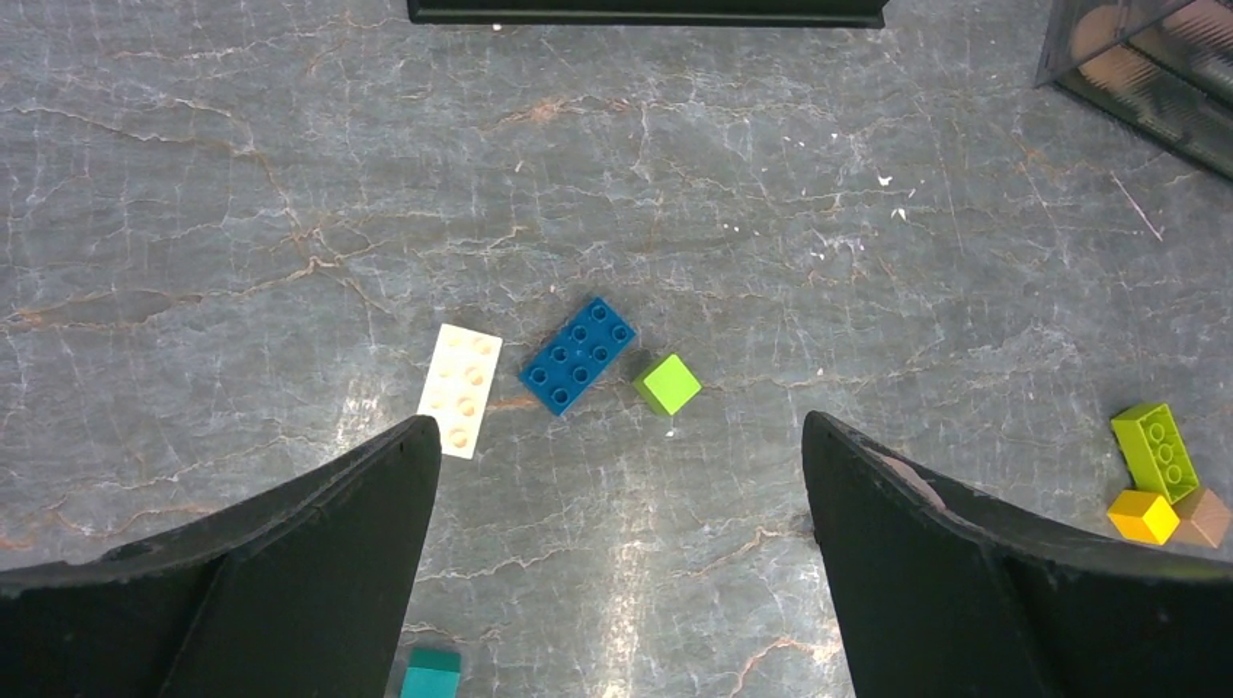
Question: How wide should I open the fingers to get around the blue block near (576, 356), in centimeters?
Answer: 3

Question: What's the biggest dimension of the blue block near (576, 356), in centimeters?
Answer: 6

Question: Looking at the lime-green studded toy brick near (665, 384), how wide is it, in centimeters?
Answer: 3

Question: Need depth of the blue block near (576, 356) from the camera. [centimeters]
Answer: 34

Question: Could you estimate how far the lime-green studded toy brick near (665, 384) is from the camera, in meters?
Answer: 0.34

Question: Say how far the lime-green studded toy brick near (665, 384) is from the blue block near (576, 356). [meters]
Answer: 0.05

